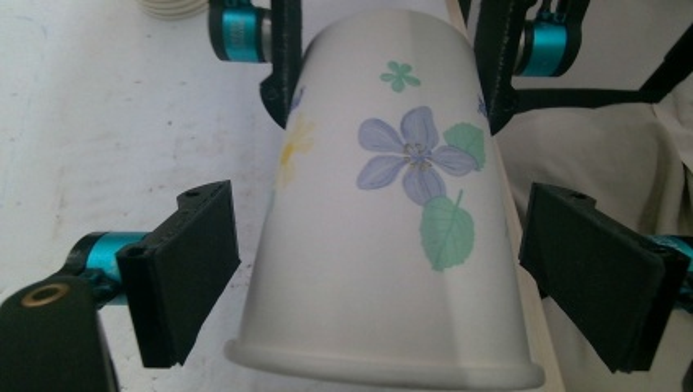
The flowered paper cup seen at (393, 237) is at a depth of 6.1 cm.
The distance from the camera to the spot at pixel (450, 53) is 8.5 cm.
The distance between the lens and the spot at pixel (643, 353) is 6.7 cm.
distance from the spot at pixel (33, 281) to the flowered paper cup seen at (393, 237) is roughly 23.7 cm
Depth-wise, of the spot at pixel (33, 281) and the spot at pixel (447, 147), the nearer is the spot at pixel (447, 147).
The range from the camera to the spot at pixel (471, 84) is 8.4 cm.
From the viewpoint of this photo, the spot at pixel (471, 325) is 5.7 cm away.
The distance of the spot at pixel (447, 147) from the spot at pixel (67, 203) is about 24.5 cm.
